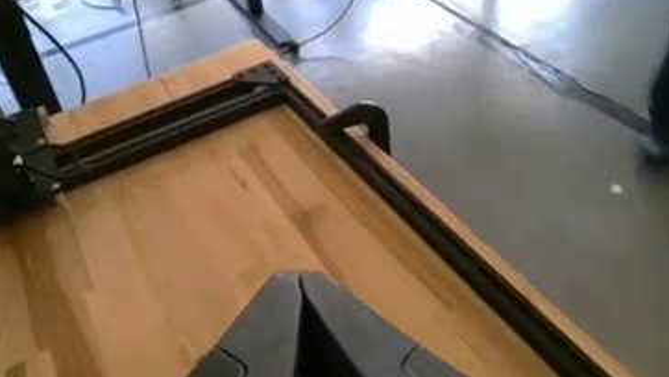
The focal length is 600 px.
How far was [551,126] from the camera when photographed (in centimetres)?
215.7

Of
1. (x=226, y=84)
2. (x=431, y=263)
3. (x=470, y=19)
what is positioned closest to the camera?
(x=431, y=263)

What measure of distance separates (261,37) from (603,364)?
2514 millimetres

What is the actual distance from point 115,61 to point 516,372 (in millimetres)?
2633

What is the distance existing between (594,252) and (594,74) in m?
0.90

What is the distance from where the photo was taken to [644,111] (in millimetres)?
2173

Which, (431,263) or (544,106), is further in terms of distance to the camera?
(544,106)

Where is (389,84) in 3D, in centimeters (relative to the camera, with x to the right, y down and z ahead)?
(20.3, -41.3, 244.7)

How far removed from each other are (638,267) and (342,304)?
5.838 ft

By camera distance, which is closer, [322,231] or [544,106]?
[322,231]

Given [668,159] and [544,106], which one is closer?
[668,159]

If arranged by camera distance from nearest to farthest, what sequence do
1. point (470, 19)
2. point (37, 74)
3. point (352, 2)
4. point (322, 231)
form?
point (322, 231) < point (37, 74) < point (470, 19) < point (352, 2)

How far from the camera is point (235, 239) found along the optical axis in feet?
2.05

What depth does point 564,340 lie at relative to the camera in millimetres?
499

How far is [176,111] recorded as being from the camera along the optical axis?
789 mm

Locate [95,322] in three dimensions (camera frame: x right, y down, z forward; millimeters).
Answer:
(-231, 130, 553)

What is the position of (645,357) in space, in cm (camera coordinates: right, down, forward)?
(69.8, 38.6, 148.2)

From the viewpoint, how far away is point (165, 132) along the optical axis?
75.7 centimetres

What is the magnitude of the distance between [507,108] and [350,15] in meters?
1.00

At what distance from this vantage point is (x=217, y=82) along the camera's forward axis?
2.749ft

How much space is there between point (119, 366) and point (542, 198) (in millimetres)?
1602

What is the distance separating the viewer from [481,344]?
518mm

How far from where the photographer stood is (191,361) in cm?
51.7
